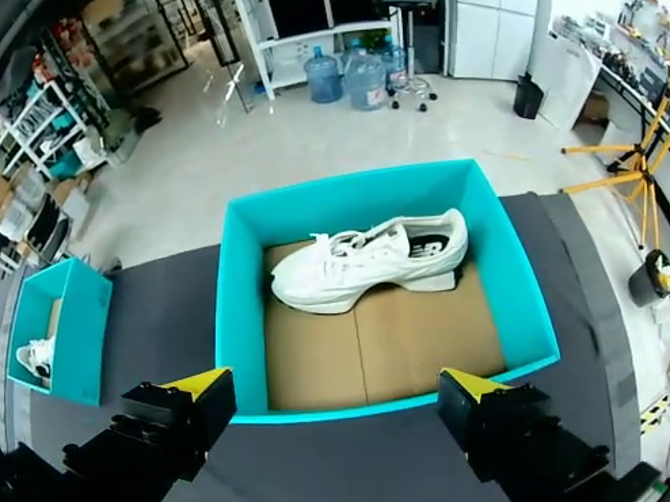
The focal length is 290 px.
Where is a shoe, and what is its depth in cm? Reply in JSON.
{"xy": [338, 281], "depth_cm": 37.3}
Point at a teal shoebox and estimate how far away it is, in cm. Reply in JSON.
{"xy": [347, 202], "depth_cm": 42.0}
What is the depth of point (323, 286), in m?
0.380
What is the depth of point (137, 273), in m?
0.536
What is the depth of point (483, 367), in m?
0.357
